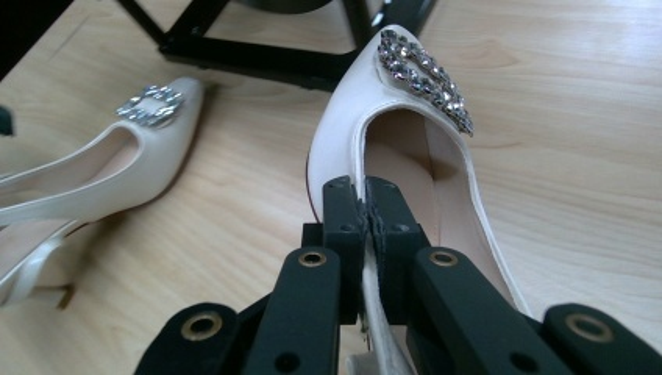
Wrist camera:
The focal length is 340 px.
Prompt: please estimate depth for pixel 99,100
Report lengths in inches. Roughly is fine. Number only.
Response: 15

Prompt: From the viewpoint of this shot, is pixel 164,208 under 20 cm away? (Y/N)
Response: N

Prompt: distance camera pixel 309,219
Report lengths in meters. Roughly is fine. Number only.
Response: 0.23

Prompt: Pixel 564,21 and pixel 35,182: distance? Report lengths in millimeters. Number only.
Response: 399

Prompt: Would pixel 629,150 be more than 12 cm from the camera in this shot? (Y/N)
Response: Y

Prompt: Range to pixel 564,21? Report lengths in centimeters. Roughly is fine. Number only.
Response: 23

